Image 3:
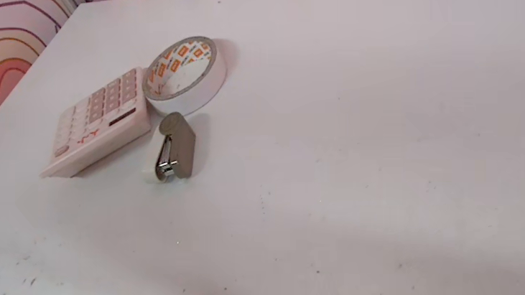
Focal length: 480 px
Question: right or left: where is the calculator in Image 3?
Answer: left

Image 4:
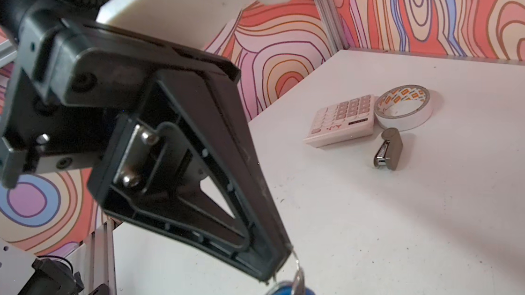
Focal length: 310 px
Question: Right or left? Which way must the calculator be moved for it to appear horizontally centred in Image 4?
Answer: left

